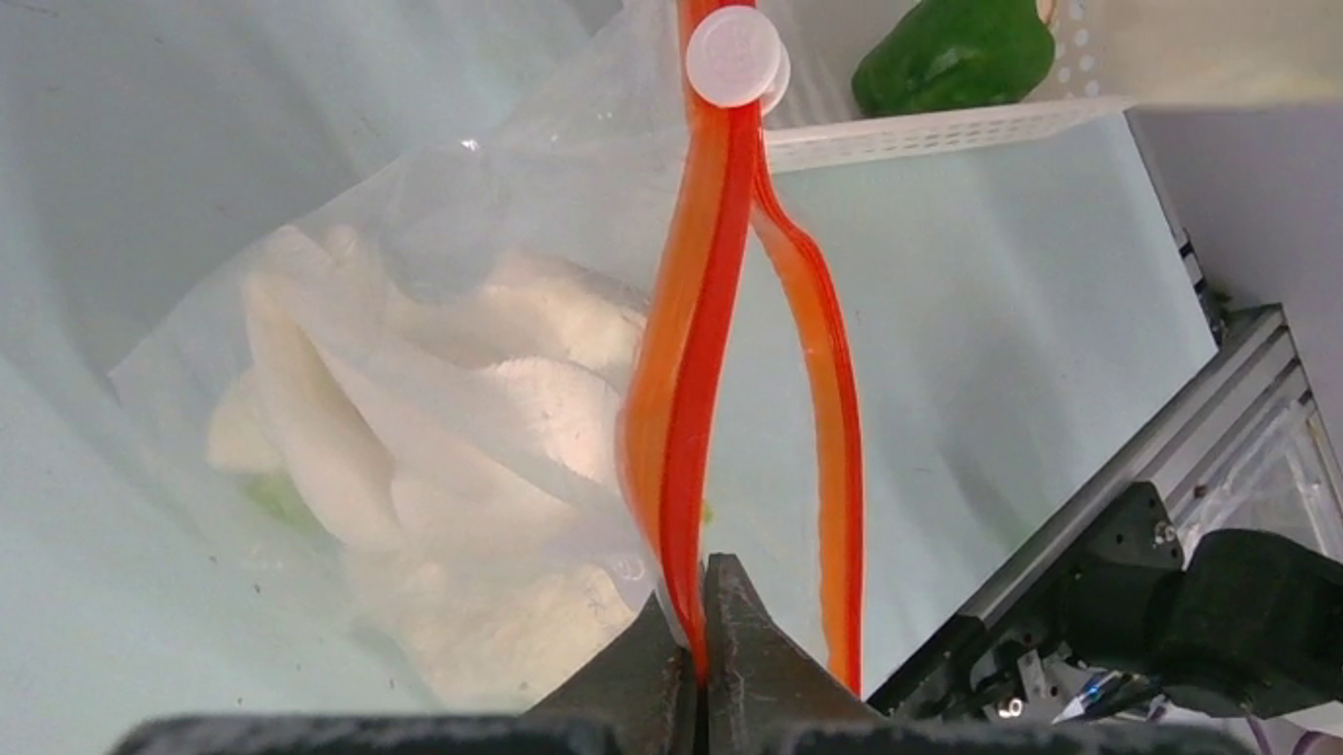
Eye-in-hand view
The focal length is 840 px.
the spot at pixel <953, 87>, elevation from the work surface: 0.057 metres.
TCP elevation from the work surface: 0.223 metres.
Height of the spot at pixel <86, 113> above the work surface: 0.000 metres.
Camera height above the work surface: 0.356 metres.
